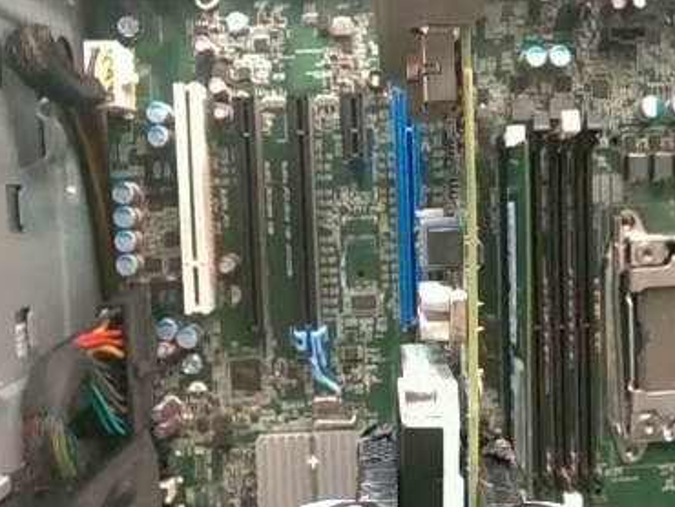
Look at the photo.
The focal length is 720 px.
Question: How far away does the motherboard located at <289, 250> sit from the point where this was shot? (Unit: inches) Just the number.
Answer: 11.2

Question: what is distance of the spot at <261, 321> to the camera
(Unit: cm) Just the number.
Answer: 27.9

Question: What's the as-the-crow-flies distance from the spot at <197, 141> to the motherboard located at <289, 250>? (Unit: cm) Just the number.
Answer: 5.4

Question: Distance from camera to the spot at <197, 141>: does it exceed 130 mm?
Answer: Yes.

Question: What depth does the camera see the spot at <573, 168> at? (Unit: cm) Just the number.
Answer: 27.5

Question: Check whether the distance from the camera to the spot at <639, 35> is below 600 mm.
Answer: Yes.

